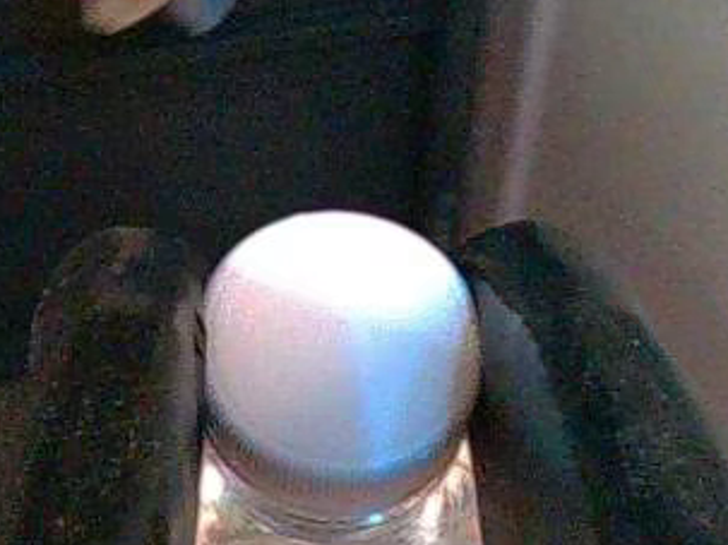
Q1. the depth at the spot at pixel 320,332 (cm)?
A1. about 8.7 cm

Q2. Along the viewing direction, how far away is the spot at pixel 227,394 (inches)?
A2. about 3.4 in

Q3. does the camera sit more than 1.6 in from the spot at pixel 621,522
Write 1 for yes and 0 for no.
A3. 1

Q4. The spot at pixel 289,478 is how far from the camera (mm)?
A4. about 85 mm

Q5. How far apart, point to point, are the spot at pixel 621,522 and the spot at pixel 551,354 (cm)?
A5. about 1.5 cm

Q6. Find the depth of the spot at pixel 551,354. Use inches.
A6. about 3.0 in

